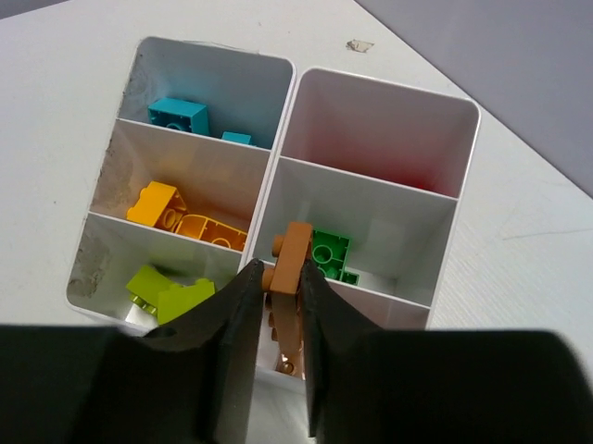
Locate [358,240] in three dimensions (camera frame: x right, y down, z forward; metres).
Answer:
(0.040, 0.008, 0.239)

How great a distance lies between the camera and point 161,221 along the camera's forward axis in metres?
0.231

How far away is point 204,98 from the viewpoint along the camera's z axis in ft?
0.762

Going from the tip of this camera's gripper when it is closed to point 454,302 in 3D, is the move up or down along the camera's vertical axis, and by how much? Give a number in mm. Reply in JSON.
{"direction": "down", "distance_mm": 39}

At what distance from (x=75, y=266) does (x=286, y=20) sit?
1.254ft

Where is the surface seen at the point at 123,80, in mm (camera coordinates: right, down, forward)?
(-186, -158, 386)

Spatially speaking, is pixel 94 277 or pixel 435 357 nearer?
pixel 435 357

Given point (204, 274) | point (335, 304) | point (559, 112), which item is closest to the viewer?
point (335, 304)

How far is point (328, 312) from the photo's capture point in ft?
0.304

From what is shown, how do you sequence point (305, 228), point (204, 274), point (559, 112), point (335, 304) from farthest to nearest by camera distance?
point (559, 112), point (204, 274), point (305, 228), point (335, 304)

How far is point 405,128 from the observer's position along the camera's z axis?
0.207 m

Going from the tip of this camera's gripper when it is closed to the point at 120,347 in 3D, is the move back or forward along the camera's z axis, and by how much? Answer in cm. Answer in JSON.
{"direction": "back", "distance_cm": 10.9}

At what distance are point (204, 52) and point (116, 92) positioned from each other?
0.732 ft

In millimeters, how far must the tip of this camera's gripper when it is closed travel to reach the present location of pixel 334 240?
97

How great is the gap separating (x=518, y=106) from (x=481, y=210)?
11.7 cm

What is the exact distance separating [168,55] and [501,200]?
0.286m

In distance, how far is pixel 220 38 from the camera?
423mm

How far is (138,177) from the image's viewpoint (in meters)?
0.234

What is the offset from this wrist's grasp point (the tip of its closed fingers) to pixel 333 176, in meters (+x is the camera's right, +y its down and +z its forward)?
(0.025, -0.043, 0.041)

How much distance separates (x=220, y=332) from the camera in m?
0.079

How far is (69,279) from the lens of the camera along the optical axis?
0.197 meters

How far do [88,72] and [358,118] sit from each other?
1.103ft

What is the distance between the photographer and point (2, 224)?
0.298 m

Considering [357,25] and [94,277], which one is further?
[357,25]

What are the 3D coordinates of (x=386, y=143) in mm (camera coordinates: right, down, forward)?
(55, -51, 220)

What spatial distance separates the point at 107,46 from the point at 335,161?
0.340 metres
